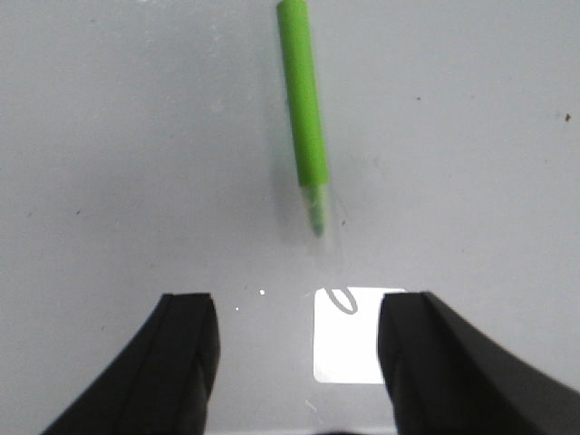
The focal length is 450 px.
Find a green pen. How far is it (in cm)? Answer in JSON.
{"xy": [311, 142], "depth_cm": 23.6}
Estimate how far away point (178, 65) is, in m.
0.243
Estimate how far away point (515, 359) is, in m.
0.081
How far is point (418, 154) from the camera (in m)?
0.244
